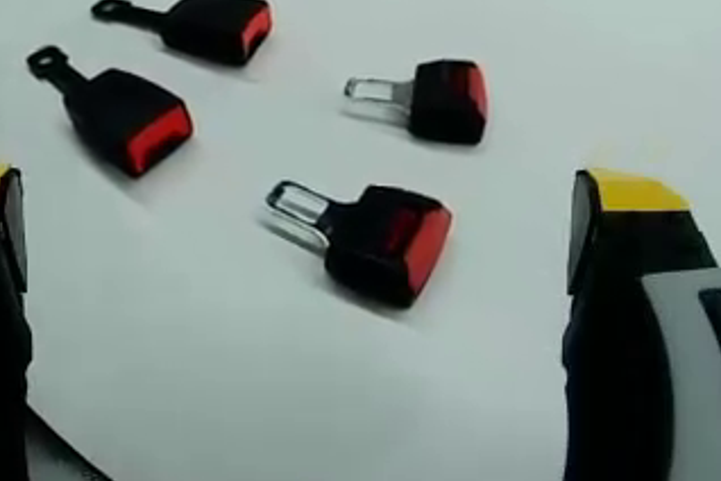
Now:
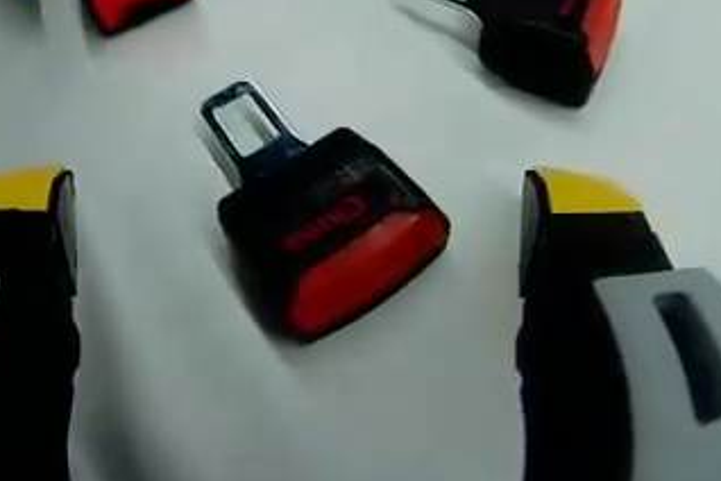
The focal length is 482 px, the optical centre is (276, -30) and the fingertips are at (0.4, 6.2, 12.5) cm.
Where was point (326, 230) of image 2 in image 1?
[402, 233]
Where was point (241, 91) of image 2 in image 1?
[286, 187]
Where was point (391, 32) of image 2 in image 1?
[347, 129]
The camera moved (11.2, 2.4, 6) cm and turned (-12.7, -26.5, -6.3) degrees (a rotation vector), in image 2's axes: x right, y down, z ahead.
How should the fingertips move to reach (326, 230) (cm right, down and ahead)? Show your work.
Match in image 1: (402, 233)
Lens distortion: significant, but it mostly cancels in the depth
With the camera's turn undone = (402, 233) rotated by (12.7, 26.5, 6.3) degrees = (632, 178)
Shift in x = 632 - 326 = 306 px
Pixels from centre = 632 - 276 = 356 px
Depth = (focal length * move right - pixels from centre * move ahead) / shift = (482 * 11.2 - 356 * 6) / 306 = (5398.4 - 2136) / 306 = 3262.4 / 306 = 10.7 cm
Right of the camera ≈ 1.2 cm
Down from the camera ≈ 6.5 cm
From the fingertips = (right, down, depth) - fingertips = (1.2, 6.5, 10.7) - (0.4, 6.2, 12.5) = (0.8, 0.3, -1.8) cm
Between the fingers? yes
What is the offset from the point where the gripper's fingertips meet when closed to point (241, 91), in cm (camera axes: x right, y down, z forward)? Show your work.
Match in image 1: (286, 187)
Lens distortion: significant, but it mostly cancels in the depth
With the camera's turn undone = (286, 187) rotated by (12.7, 26.5, 6.3) degrees = (498, 96)
Shift in x = 498 - 241 = 257 px
Pixels from centre = 498 - 276 = 222 px
Depth = (focal length * move right - pixels from centre * move ahead) / shift = (482 * 11.2 - 222 * 6) / 257 = (5398.4 - 1332) / 257 = 4066.4 / 257 = 15.8 cm
Right of the camera = (x - centre x) * depth / focal length = (241 - 276) * 15.8 / 482 = -1.1 cm
Down from the camera = (y - centre y) * depth / focal length = (91 - (-30)) * 15.8 / 482 = 4.0 cm
From the fingertips = (right, down, depth) - fingertips = (-1.1, 4.0, 15.8) - (0.4, 6.2, 12.5) = (-1.5, -2.2, 3.3) cm
Between the fingers? no
